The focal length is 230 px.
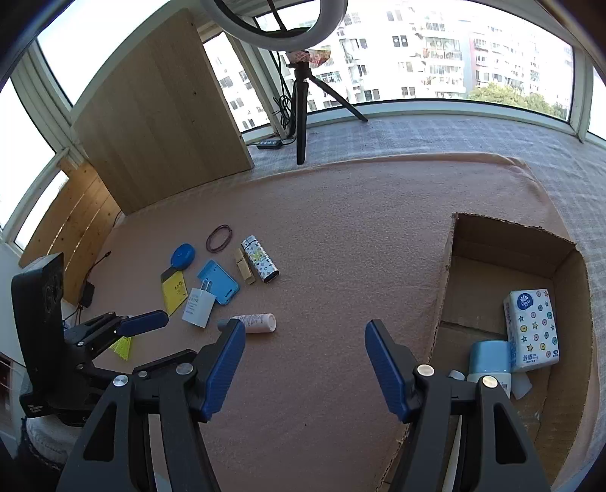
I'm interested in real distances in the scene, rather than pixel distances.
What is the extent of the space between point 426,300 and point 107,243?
901 millimetres

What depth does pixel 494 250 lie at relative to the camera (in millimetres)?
184

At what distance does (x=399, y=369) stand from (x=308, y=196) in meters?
0.310

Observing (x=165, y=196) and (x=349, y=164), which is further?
(x=165, y=196)

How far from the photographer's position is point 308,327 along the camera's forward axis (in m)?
0.242

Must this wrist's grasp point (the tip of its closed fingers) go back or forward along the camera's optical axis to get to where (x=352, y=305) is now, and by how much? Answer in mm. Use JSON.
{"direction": "forward", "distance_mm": 110}

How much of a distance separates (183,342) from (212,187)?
1.136 ft

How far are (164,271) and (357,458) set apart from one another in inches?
16.37

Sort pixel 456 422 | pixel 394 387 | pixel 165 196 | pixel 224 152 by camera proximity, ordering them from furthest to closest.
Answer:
pixel 165 196
pixel 224 152
pixel 456 422
pixel 394 387

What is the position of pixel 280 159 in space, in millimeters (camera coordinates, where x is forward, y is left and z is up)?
(446, 48, 213)

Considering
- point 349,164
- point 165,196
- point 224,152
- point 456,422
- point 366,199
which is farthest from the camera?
point 165,196

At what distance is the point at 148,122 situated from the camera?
380mm

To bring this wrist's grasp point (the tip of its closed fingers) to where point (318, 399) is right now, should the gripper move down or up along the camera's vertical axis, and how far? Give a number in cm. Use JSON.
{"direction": "down", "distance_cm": 9.5}

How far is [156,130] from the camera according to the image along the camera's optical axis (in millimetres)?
399

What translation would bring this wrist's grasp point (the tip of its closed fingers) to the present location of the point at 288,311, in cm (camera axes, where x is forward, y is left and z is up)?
(13.0, 1.8, -1.8)

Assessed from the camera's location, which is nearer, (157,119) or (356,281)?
(356,281)

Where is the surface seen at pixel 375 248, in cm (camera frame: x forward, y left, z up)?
(26.6, -8.3, 1.7)

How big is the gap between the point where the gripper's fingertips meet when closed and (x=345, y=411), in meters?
0.121

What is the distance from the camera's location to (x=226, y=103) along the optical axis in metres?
0.360

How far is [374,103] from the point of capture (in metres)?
0.439

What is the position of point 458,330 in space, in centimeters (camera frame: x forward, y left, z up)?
(18.1, -14.7, -6.5)

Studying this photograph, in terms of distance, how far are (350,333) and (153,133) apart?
1.900ft

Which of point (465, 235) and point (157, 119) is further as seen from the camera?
point (157, 119)

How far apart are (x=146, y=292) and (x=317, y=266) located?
0.334 metres

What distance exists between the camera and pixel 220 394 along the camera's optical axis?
7.5cm

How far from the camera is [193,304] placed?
27.8 centimetres

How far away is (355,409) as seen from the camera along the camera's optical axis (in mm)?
182
